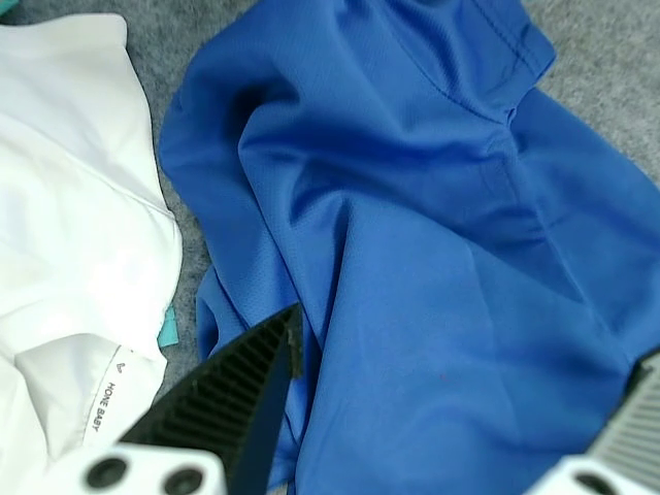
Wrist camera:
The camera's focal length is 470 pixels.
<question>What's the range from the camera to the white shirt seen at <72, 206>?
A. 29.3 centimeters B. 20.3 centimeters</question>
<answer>B</answer>
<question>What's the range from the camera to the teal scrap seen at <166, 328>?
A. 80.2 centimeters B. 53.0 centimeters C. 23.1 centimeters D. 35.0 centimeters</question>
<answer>C</answer>
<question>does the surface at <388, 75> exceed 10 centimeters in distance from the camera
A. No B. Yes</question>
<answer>B</answer>
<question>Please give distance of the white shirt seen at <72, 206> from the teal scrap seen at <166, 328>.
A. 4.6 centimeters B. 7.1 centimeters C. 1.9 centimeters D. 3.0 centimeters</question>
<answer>B</answer>
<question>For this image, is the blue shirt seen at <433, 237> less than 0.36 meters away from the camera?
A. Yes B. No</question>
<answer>A</answer>
